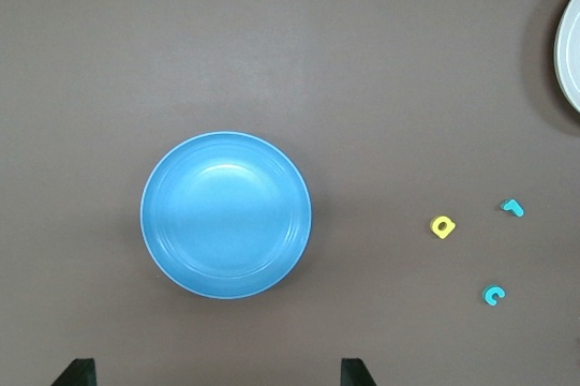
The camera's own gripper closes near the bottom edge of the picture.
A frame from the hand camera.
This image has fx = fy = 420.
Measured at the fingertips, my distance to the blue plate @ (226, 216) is 34 cm.
